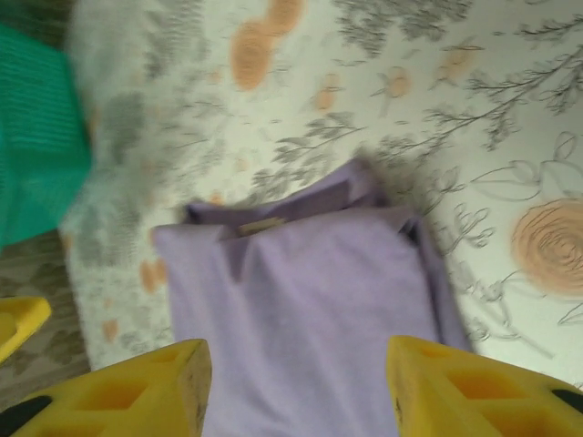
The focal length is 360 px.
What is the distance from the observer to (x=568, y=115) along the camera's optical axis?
0.133m

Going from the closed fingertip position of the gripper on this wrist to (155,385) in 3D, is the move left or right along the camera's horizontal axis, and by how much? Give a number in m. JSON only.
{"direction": "left", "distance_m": 0.027}

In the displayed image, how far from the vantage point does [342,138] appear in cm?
20.5

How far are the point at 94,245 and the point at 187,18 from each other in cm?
39.6

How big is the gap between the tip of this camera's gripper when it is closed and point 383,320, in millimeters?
95

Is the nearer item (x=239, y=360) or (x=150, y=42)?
(x=239, y=360)

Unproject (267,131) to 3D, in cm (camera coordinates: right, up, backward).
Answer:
(-1.9, 6.0, -24.8)

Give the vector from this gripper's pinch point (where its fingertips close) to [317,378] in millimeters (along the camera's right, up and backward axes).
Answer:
(13, -59, -115)

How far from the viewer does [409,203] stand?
182 millimetres

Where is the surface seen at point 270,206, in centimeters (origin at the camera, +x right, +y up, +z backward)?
(-1.7, 0.9, -25.4)

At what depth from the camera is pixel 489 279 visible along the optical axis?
0.159 metres

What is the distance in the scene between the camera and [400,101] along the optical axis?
17.8 centimetres

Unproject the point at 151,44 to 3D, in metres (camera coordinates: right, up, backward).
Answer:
(-0.140, 0.171, -0.347)

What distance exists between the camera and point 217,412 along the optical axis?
285mm

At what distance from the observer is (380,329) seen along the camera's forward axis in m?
0.179

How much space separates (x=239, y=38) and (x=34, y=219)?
52.9 centimetres

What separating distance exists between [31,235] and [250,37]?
62.6 centimetres

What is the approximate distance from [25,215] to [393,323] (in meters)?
0.602

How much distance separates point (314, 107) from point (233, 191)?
3.97 inches

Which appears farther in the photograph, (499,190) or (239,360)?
(239,360)

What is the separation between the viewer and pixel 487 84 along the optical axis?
0.150 meters

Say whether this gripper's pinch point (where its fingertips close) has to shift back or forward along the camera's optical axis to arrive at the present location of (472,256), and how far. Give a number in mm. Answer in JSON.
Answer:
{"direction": "forward", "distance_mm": 70}

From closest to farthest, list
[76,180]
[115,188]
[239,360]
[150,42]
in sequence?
[239,360], [150,42], [115,188], [76,180]

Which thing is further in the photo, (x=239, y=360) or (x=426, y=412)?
(x=239, y=360)

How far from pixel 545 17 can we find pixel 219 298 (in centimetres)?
23.9

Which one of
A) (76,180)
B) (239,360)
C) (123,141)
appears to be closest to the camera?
(239,360)

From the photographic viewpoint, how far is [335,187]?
0.693ft
